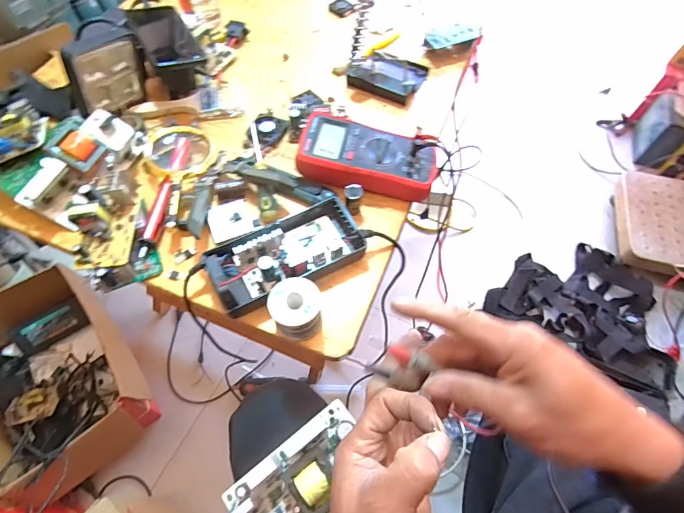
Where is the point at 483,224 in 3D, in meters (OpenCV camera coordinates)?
(0.419, -0.094, 1.169)

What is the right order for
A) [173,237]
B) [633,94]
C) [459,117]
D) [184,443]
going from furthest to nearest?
1. [459,117]
2. [633,94]
3. [184,443]
4. [173,237]

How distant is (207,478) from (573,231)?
45.27 inches

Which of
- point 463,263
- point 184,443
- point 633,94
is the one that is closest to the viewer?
point 184,443

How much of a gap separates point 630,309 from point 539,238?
28.5 cm

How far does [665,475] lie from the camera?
0.227 m

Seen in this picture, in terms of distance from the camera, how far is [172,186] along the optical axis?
51.1 centimetres

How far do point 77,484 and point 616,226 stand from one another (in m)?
1.433

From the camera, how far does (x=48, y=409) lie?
0.811 meters

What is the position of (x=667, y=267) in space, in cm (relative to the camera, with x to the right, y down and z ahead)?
(82.0, 2.8, 99.4)

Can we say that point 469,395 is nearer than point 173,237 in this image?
Yes

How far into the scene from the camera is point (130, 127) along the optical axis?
56.0 cm

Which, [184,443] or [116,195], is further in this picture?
[184,443]

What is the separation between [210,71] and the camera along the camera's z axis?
2.117 feet

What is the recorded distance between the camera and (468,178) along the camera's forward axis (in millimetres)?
1223

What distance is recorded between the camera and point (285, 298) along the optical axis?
40.8cm

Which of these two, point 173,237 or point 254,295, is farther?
point 173,237

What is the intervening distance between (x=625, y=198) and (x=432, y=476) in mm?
1192

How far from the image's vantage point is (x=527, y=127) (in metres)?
1.556

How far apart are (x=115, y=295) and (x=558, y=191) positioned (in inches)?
55.37

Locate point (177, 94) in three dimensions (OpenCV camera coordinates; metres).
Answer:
(-0.259, -0.255, 0.621)

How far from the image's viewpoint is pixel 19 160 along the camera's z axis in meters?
0.516

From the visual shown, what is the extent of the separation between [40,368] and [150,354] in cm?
23.4
